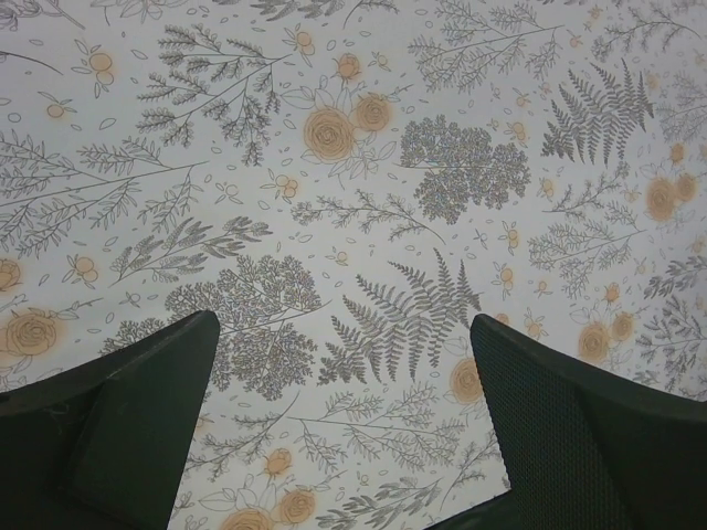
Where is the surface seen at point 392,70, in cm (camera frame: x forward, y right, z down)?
(34.3, 3.8, -15.8)

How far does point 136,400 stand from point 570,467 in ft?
0.298

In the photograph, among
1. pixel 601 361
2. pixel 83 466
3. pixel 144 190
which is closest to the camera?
pixel 83 466

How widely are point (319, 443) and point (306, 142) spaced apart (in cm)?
22.8

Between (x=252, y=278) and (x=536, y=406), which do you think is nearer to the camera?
(x=536, y=406)

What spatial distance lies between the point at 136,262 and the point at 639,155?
0.478 m

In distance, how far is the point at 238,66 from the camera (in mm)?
304

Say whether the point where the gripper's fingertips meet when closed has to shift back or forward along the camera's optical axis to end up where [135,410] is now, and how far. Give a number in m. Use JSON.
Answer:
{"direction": "back", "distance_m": 0.055}

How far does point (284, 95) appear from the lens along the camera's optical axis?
1.034 feet

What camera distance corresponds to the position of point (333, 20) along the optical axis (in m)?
0.326

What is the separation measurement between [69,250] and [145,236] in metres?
0.046

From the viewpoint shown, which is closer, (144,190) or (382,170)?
(144,190)

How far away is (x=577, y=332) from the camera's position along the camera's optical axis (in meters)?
0.417

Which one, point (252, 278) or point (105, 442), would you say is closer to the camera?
point (105, 442)

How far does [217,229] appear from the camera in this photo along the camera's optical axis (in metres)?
0.303

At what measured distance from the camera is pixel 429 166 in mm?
357

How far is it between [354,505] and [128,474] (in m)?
0.296

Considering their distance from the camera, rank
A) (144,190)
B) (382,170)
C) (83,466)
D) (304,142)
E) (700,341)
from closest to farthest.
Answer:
(83,466) → (144,190) → (304,142) → (382,170) → (700,341)

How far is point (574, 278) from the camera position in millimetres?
414

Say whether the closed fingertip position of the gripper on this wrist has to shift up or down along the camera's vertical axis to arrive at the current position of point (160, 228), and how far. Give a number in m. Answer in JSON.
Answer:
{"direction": "up", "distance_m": 0.046}

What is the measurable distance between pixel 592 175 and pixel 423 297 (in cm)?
21.8

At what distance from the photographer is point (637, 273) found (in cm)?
44.2

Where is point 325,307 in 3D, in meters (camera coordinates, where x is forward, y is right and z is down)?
(0.331, -0.015, 0.029)

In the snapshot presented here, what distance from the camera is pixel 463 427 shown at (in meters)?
0.376

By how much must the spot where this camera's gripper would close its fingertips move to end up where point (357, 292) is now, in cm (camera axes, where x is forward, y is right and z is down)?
(19.0, 1.1, 0.0)

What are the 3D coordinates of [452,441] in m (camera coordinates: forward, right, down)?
(0.373, 0.093, 0.149)

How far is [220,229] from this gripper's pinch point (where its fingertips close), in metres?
0.182
